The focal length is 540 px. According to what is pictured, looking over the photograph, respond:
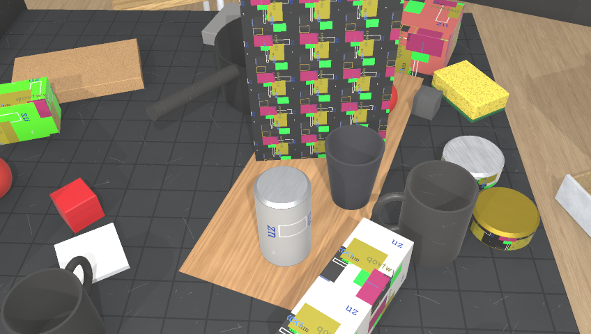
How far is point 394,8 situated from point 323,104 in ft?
0.535

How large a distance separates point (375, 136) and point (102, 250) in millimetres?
385

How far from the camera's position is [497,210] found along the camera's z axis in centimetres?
69.7

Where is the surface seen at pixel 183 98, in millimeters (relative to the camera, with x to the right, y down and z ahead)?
(-154, -95, 748)

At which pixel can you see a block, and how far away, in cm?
[426,102], 85.6 cm

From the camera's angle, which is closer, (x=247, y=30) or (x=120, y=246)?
(x=247, y=30)

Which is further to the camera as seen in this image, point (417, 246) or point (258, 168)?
point (258, 168)

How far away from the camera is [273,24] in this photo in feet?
2.134

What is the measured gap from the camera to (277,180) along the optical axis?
2.042 ft

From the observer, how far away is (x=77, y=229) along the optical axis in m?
0.727

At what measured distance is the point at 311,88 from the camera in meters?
0.722

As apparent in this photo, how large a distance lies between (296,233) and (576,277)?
1.439m

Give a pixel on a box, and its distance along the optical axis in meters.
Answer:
(86,70), 0.946 meters

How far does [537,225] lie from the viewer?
684mm

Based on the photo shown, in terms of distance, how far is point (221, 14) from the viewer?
1.062 meters

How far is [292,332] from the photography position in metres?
0.542

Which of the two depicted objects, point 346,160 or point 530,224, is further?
point 346,160

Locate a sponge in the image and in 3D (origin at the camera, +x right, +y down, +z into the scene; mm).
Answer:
[470, 91], at (280, -121, 868)

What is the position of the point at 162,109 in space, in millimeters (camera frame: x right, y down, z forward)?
(-177, -77, 721)

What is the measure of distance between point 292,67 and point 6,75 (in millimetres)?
594

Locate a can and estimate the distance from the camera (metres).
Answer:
(284,215), 0.607 metres
